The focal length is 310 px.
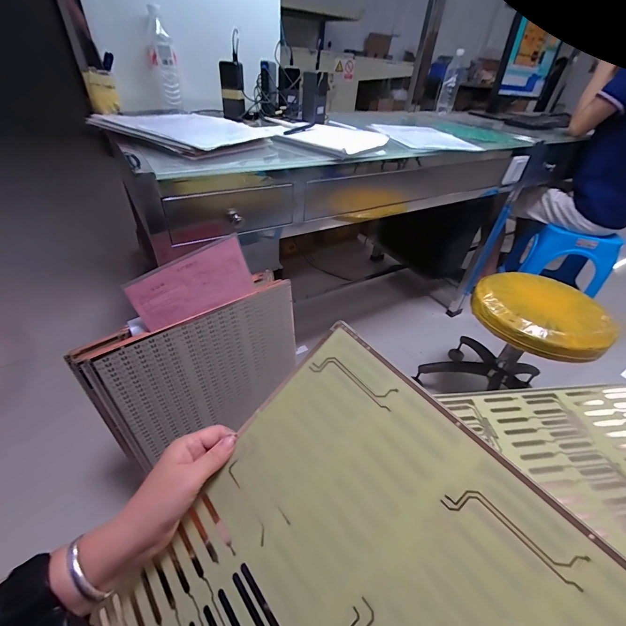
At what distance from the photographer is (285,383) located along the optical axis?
12.76 inches

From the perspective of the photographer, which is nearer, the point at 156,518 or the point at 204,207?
the point at 156,518

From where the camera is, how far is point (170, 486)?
27.0 centimetres

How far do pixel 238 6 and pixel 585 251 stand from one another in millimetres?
1505

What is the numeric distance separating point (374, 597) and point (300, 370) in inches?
7.50

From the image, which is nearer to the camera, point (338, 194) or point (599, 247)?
point (338, 194)

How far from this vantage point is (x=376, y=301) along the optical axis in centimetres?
149.0

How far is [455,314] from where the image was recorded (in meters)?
1.451

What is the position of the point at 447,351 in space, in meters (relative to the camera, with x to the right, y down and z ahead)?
(0.566, 0.160, 1.279)

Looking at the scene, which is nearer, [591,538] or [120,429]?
[591,538]

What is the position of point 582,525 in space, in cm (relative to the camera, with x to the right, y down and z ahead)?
(18.4, 14.5, 20.8)

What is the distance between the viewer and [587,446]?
458 mm

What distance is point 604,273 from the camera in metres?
1.251

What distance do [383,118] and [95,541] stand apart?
1.502 metres

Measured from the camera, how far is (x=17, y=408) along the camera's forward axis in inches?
49.47

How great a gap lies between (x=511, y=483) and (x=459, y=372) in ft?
2.875

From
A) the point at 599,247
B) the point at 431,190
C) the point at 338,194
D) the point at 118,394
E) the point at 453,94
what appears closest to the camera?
the point at 118,394

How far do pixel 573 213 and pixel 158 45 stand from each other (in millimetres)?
1523

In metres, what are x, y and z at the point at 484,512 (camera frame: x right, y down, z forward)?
(0.128, 0.149, 0.228)

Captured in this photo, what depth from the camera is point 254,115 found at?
2.933 feet

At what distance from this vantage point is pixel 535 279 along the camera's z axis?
2.869 feet

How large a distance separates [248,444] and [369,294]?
4.114 feet

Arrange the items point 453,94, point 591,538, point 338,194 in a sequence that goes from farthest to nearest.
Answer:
point 453,94 → point 338,194 → point 591,538
